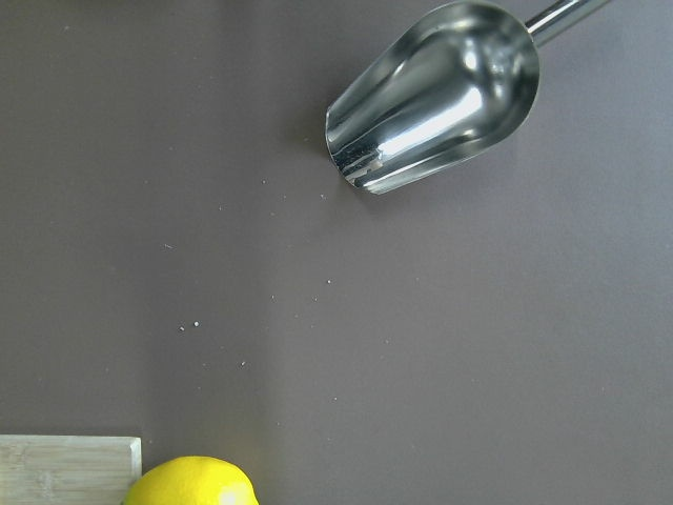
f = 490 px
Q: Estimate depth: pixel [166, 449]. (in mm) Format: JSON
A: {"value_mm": 360}
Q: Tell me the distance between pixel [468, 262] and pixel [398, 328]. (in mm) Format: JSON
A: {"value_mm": 71}
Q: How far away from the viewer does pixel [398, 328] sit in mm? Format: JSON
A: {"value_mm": 359}
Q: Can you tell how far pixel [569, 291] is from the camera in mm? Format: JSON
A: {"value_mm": 359}
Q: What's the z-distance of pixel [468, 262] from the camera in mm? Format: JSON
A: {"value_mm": 359}
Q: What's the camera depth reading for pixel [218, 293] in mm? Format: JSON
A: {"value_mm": 358}
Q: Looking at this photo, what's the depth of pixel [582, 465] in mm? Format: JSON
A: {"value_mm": 363}
